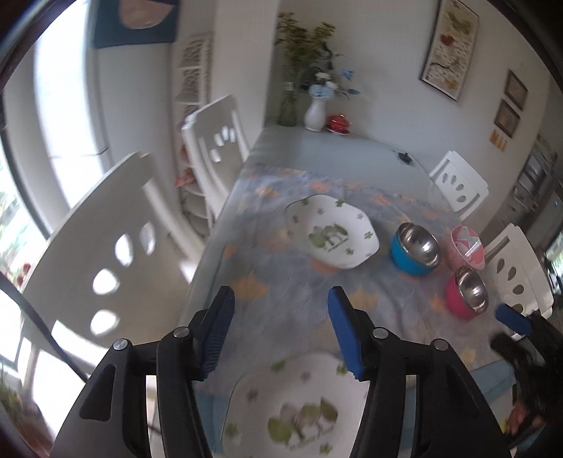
What is the depth value of the point at column 275, row 326 in centimeters? Number only.
=> 29.9
How far is the point at column 155, row 203 located from the point at column 234, row 146 in centimeters? Number only.
=> 44.8
For this photo, is the point at column 168, row 373 or the point at column 214, row 415 closer to the camera?
=> point at column 168, row 373
